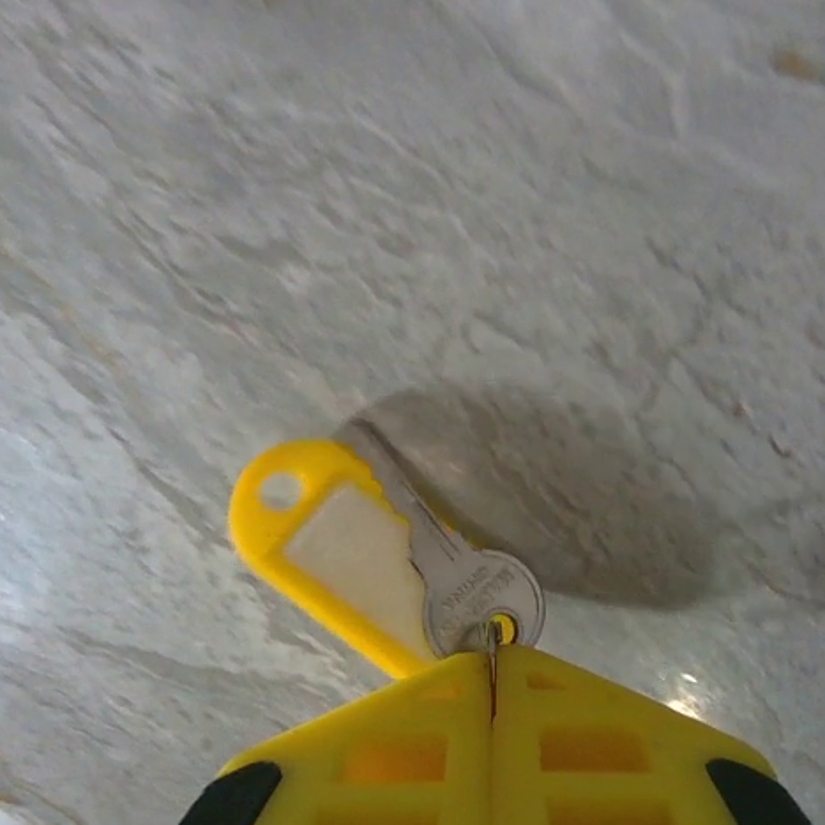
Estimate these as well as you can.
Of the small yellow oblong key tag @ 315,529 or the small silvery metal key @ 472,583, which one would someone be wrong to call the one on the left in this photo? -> the small silvery metal key
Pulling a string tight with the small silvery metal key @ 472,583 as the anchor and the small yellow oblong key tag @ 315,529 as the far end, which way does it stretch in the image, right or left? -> left
